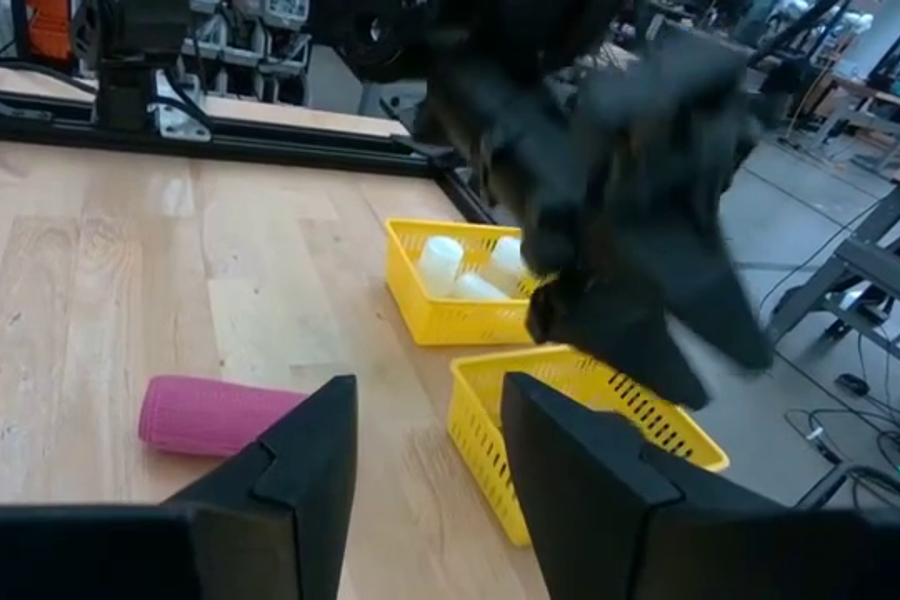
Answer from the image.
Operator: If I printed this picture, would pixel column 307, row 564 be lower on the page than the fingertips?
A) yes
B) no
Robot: A)
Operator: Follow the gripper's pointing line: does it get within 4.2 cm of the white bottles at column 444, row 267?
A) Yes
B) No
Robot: B)
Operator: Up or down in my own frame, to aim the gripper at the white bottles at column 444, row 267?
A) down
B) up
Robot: A)
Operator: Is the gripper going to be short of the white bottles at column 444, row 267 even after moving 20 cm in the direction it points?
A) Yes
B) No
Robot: A)
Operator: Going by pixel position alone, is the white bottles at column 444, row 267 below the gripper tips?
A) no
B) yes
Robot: A)
